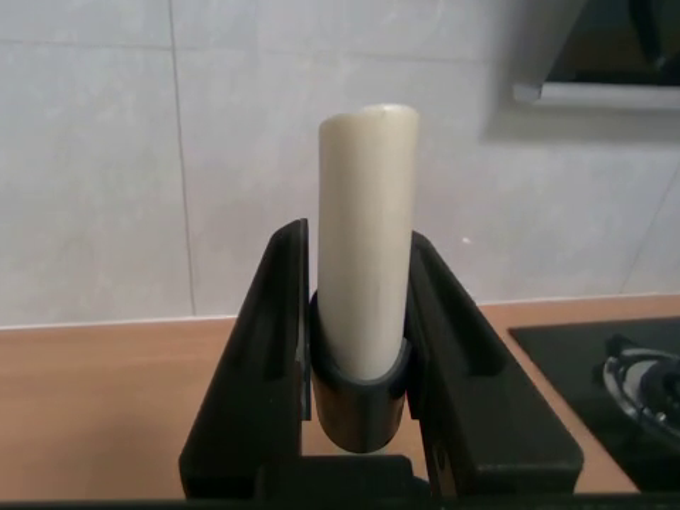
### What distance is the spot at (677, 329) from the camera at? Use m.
0.869 m

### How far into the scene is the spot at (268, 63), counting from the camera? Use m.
0.565 m

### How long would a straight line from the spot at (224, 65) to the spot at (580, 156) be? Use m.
0.559 m

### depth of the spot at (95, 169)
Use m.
0.580 m

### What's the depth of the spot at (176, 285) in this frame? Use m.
0.695 m

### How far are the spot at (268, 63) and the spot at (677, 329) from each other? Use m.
0.859 m

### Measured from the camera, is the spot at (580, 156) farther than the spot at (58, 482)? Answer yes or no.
Yes

